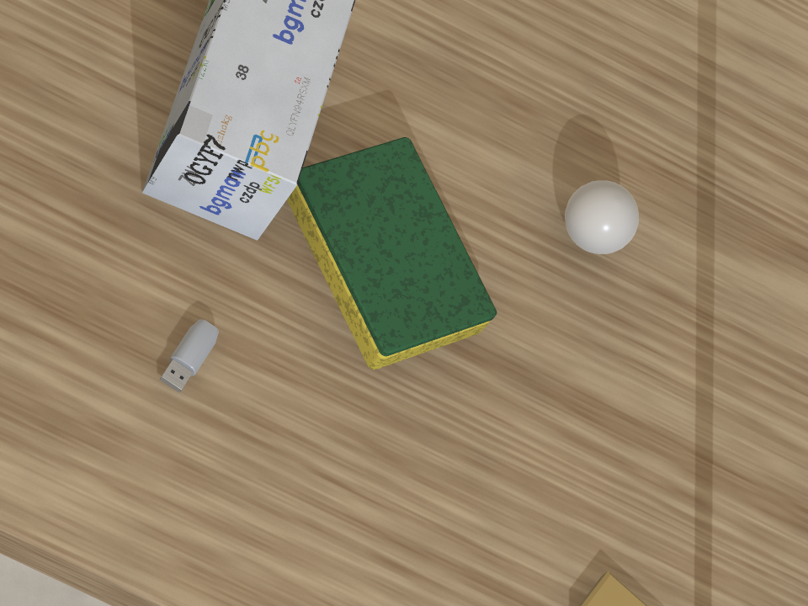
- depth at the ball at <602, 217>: 1.5 metres.
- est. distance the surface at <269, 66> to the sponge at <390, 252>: 0.1 metres.
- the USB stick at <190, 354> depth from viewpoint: 1.4 metres.
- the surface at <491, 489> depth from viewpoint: 1.4 metres.
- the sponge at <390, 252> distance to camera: 1.4 metres.
